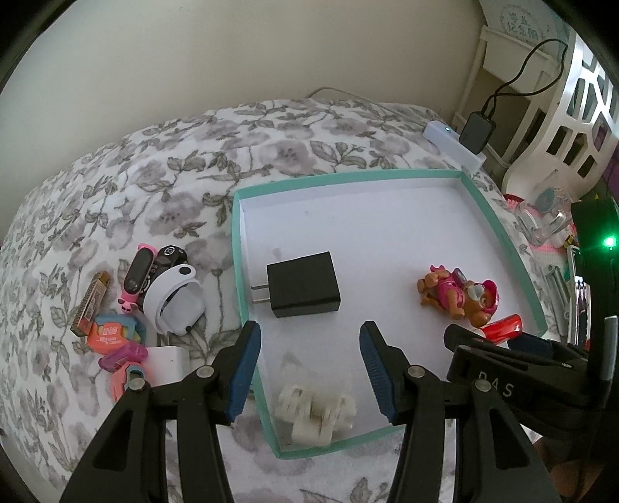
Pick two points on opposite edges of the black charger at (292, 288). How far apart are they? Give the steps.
Actual size ≈ 5.0 cm
Edges: (269, 294), (336, 280)
Size in pixels = √((336 - 269)² + (294 - 280)²) = 68 px
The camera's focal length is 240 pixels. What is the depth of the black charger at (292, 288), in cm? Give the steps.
Depth = focal length × actual size / size in pixels = 240 × 5.0 / 68 = 17.6 cm
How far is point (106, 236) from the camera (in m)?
0.230
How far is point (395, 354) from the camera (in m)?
0.089
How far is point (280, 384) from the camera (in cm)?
16.5
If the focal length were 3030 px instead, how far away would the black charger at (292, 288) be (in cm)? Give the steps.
Depth = focal length × actual size / size in pixels = 3030 × 5.0 / 68 = 222.8 cm
